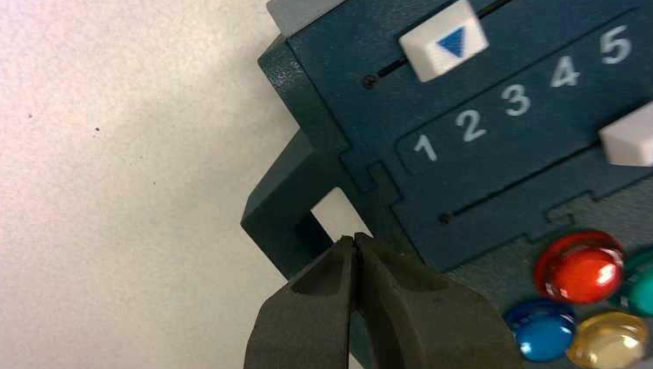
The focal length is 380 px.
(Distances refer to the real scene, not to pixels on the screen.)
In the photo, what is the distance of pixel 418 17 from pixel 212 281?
0.694 ft

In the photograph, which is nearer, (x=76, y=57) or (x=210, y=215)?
(x=76, y=57)

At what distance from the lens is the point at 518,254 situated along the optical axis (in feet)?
0.463

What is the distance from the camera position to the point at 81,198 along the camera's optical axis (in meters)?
0.220

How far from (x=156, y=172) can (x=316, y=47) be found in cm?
14.6

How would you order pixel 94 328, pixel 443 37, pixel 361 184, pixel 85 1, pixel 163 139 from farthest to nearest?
pixel 94 328 → pixel 163 139 → pixel 85 1 → pixel 361 184 → pixel 443 37

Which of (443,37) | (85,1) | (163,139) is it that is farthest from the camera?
(163,139)

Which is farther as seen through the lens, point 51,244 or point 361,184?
point 51,244

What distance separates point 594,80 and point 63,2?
21.9 cm

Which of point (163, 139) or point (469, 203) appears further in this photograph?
point (163, 139)

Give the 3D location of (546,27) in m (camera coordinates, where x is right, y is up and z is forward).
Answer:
(0.063, 0.045, 0.106)

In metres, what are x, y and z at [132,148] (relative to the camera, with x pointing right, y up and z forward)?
(-0.107, 0.020, 0.208)

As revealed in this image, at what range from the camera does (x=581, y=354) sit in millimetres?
160

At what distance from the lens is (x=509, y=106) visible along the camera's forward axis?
0.379 ft

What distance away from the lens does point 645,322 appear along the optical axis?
0.161 metres

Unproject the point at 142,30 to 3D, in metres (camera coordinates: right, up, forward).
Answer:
(-0.089, 0.074, 0.181)

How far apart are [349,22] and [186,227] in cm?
17.3

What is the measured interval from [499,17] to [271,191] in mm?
86

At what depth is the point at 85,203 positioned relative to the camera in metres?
0.221

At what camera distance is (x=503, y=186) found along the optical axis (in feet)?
0.419

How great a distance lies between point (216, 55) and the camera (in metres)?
0.187

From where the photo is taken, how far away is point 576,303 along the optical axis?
14.3 centimetres

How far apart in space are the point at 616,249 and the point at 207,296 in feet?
0.755
